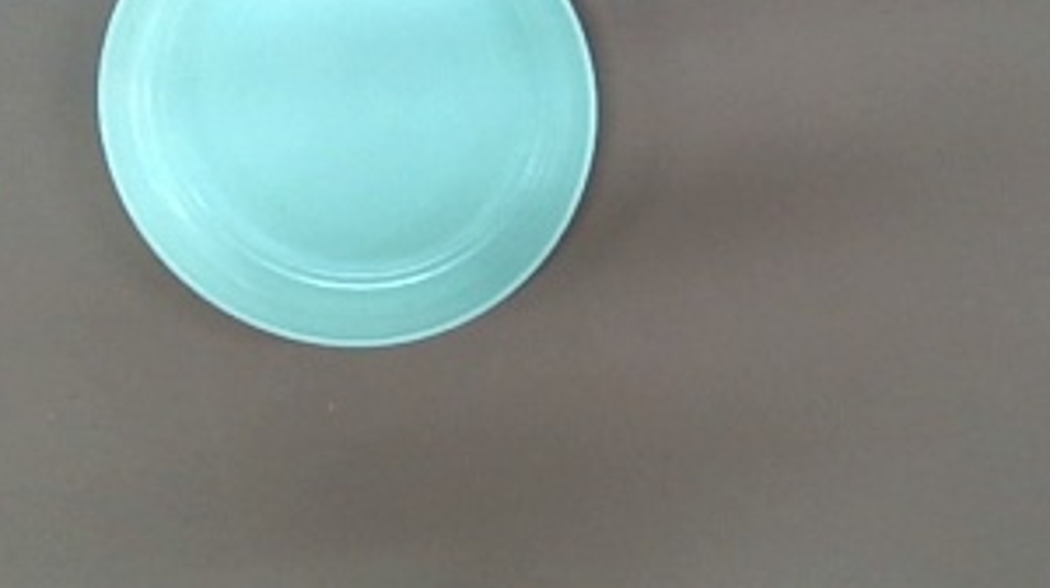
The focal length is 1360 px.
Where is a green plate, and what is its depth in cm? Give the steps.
Position in the image: (348, 106)
Edges: (99, 105), (596, 105)
Span in the image = 596 − 99 = 497 px
True span ≈ 19.9 cm
Depth = focal length × true span / span in the image = 1360 × 19.9 / 497 = 54.5 cm
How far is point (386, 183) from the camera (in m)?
0.567
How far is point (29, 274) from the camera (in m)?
0.590
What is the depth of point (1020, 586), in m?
0.605
